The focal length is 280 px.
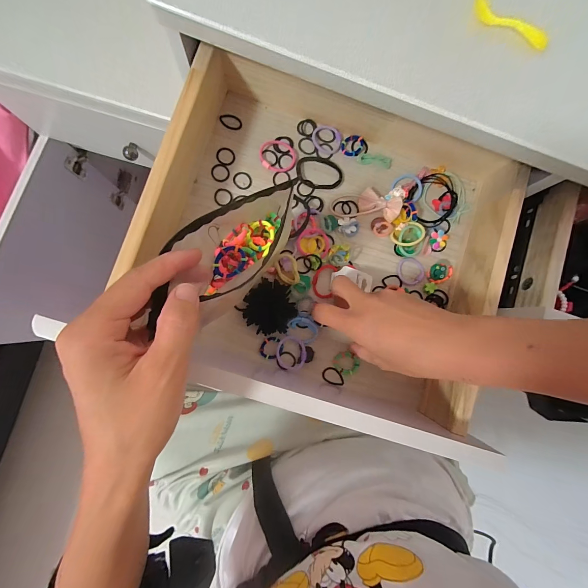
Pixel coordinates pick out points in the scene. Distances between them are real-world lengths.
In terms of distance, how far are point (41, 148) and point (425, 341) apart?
67.6 cm

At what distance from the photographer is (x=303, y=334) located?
31.2 cm

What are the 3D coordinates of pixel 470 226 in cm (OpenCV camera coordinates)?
(20.9, -8.0, 33.5)

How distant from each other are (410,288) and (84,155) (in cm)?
66.9

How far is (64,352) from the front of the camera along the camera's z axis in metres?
0.137

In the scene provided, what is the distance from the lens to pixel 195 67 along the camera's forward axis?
0.262 metres

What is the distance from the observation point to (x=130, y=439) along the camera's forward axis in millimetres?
146

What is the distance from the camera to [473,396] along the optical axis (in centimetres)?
26.4

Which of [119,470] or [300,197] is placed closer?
[119,470]

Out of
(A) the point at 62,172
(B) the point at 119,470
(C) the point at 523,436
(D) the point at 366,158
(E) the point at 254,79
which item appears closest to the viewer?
(B) the point at 119,470

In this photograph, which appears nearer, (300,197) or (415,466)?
(300,197)

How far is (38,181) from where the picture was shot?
509 mm

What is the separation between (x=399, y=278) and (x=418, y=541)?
24.5 cm

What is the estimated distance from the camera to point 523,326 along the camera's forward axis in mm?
192

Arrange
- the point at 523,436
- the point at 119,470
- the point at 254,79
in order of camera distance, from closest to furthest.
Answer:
the point at 119,470 → the point at 254,79 → the point at 523,436

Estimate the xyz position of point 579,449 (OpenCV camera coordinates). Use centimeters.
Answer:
(55.2, 30.0, 54.9)

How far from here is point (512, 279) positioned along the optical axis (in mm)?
319

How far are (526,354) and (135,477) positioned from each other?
0.825 feet

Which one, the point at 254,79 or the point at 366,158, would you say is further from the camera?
the point at 366,158

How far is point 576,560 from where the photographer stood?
0.529 meters

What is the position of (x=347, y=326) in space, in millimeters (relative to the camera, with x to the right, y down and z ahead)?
(48, 29, 253)

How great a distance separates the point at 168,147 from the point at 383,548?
38.9 cm

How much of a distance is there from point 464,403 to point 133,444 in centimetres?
27.0
